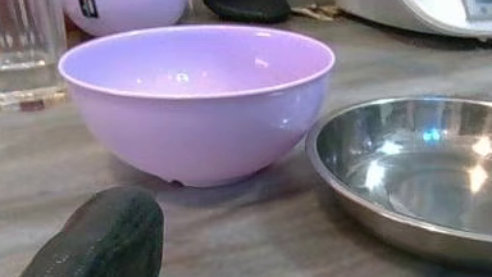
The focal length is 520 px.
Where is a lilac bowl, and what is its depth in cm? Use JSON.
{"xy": [197, 104], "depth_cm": 21.6}
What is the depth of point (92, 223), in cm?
7.9
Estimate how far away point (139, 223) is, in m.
0.086
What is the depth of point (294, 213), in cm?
25.1
